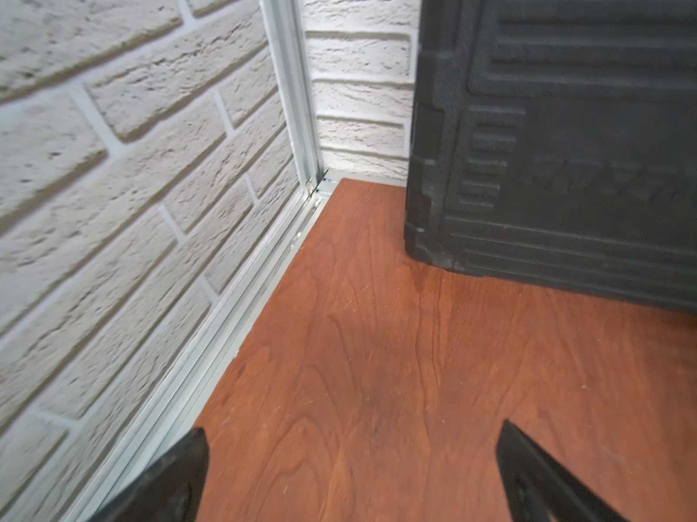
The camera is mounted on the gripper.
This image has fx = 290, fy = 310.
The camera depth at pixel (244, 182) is 362 mm.
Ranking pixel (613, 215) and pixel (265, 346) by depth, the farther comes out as pixel (265, 346).
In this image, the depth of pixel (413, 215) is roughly 276 mm.
